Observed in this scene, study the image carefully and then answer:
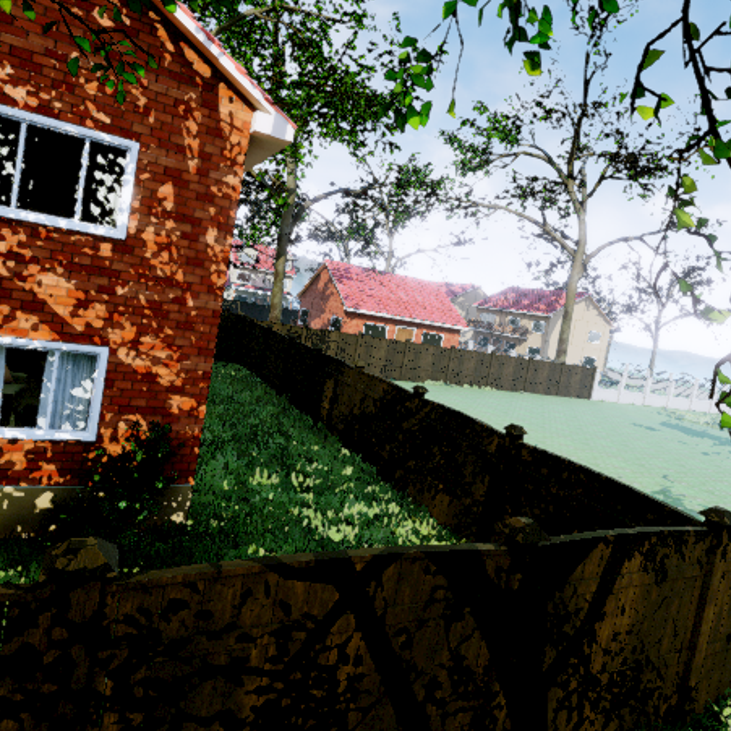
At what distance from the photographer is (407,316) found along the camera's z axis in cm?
3763

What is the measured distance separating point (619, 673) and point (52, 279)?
8.44 meters

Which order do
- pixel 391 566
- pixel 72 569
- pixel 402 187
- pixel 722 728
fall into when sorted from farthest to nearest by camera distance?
pixel 402 187
pixel 722 728
pixel 391 566
pixel 72 569

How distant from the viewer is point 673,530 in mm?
5483

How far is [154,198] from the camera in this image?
25.1ft

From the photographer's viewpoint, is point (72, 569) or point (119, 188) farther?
point (119, 188)

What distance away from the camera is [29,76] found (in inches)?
266

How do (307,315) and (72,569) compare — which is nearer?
(72,569)

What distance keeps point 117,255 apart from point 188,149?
1897 millimetres

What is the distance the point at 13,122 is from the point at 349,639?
24.9ft

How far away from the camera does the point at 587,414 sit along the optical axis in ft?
101

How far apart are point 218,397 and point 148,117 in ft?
38.5

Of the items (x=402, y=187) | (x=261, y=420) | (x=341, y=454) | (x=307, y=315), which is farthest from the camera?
(x=307, y=315)

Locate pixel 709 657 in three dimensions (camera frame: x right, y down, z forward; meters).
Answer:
(4.10, 3.45, 6.26)

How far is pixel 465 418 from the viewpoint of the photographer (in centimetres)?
1006

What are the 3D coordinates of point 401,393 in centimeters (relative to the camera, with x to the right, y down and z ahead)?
(87, 62, 1230)

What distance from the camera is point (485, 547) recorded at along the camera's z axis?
4379 mm

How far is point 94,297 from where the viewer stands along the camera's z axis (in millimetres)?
7580

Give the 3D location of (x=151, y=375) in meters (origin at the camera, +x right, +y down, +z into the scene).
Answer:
(-3.27, 0.13, 8.12)

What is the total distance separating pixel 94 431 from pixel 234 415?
25.9 ft

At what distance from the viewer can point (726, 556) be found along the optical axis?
6.07 metres

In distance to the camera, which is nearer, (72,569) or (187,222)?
(72,569)

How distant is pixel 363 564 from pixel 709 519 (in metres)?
4.43
